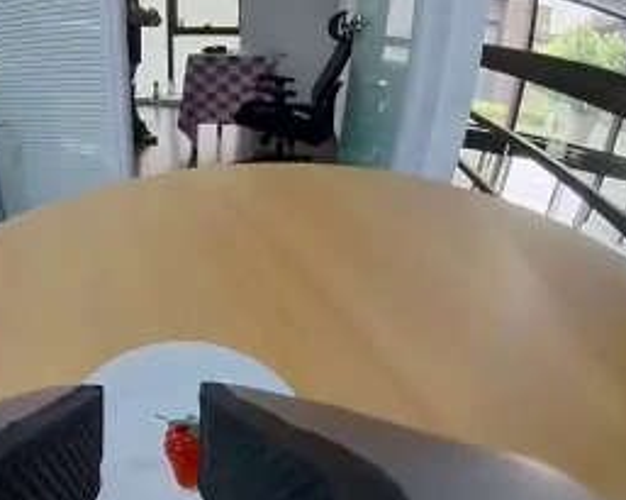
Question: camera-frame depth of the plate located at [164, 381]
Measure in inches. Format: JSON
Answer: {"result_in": 8.8}

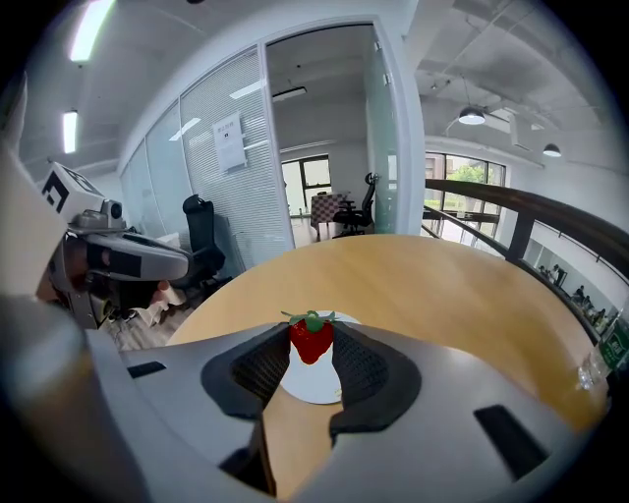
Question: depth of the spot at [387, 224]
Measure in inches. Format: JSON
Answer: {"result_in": 49.5}

